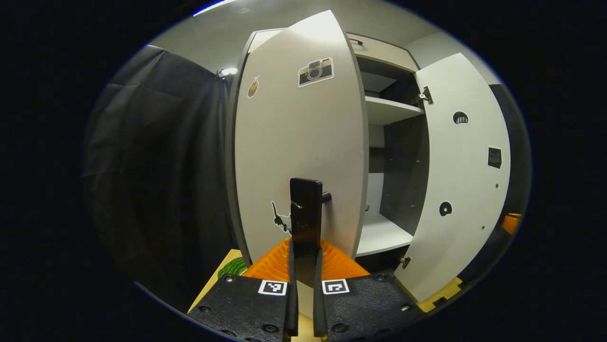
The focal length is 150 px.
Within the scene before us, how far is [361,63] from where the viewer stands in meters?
0.314

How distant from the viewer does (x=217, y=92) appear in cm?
74.9

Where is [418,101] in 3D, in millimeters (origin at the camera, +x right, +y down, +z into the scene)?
(343, -241, 303)

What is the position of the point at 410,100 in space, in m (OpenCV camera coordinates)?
(0.341, -0.261, 0.339)

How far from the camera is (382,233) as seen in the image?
1.389 ft

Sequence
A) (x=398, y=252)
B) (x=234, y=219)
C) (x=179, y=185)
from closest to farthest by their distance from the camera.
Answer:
(x=234, y=219), (x=398, y=252), (x=179, y=185)

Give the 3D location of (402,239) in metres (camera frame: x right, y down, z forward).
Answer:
(0.316, 0.237, 0.364)

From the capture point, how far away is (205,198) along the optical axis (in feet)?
2.288

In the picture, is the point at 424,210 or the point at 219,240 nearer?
the point at 424,210

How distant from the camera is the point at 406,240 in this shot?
353 millimetres

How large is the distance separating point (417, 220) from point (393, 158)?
10.32 inches

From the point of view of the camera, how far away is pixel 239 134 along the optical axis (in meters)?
0.241

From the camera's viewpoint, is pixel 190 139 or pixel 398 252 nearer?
pixel 398 252

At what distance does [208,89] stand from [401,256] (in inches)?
53.48

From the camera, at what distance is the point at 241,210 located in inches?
10.42

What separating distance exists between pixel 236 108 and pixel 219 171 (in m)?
0.678

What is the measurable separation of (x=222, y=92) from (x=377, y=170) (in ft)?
3.497

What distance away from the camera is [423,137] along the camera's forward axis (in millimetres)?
319

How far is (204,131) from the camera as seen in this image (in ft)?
2.312

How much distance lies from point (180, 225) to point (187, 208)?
0.110 metres

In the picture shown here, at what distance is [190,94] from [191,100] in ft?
0.137

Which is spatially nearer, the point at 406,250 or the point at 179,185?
the point at 406,250

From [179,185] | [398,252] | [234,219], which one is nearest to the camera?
[234,219]
